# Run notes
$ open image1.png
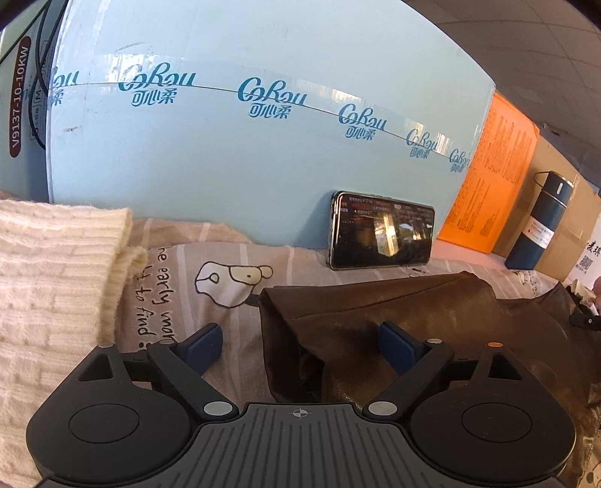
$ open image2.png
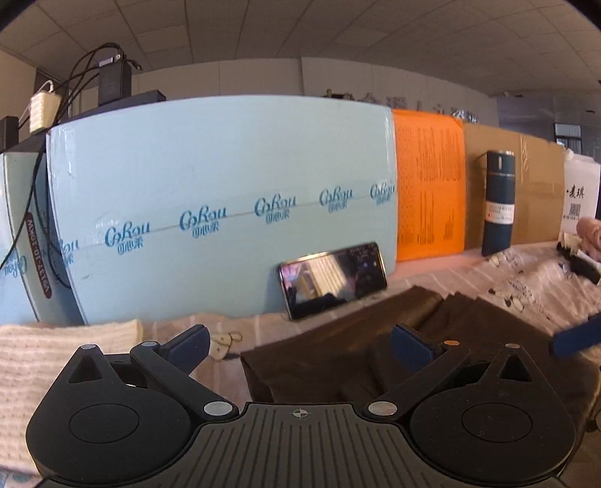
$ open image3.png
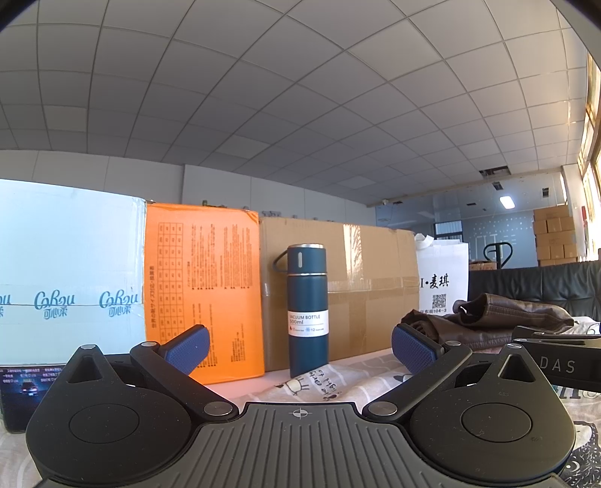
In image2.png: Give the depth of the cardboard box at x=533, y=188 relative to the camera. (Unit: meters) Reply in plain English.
Roughly 0.503 m from the viewpoint.
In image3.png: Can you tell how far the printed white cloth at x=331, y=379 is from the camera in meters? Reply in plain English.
Approximately 0.390 m.
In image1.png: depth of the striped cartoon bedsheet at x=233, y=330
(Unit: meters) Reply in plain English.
0.154 m from the camera.
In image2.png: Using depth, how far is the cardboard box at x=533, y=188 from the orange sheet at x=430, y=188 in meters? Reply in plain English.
Close to 0.341 m.
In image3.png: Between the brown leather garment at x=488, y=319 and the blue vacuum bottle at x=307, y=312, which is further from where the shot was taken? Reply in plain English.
The blue vacuum bottle.
